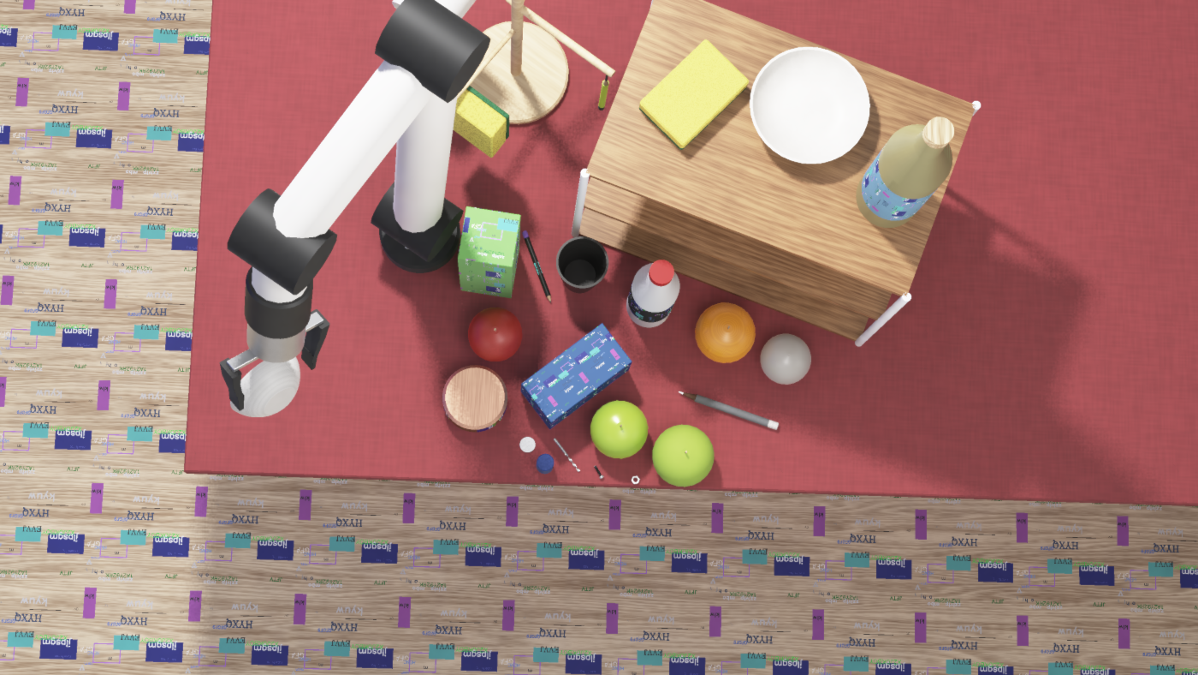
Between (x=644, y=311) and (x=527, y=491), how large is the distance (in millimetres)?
881

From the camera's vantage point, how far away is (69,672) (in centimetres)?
341.9

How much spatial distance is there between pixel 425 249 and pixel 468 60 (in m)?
0.574

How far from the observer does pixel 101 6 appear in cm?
360.3

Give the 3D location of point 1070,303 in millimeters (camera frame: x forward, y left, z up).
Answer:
(2826, -635, 45)

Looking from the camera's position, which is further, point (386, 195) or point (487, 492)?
point (487, 492)

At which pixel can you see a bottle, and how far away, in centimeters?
[653, 294], 262.7 centimeters

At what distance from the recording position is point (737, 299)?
2.806 m

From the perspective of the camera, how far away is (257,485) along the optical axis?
3.482m

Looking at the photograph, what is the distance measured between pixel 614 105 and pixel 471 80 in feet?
0.680

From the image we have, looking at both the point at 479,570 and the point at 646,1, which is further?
the point at 479,570

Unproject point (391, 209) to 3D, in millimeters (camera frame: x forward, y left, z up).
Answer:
(2658, 263, 162)

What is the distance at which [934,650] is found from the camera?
3490 mm

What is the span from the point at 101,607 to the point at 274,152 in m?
1.008

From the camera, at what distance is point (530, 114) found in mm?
2820

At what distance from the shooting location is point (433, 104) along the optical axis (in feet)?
7.319

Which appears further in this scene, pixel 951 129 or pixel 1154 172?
pixel 1154 172

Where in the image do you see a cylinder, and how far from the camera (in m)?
[545, 463], 2.719 m

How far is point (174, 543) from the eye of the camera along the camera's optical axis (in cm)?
346.0
